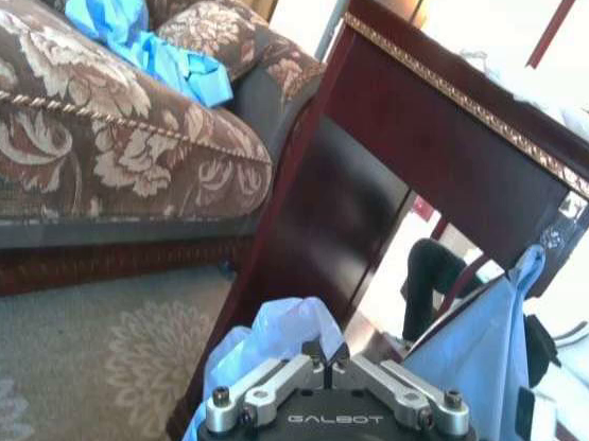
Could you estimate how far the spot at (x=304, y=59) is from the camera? Its depth is about 139.9 cm.
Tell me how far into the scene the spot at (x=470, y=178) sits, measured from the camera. Maybe 54.2 cm.
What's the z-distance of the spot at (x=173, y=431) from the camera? Maybe 79.9 cm.
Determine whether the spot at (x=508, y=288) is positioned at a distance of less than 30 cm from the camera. nope
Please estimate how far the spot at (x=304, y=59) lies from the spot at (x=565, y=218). 109.7 cm or so.
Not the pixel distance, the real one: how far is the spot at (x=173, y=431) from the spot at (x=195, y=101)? They're about 67.1 cm apart.
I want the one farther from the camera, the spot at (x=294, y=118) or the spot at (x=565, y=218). The spot at (x=294, y=118) is farther.
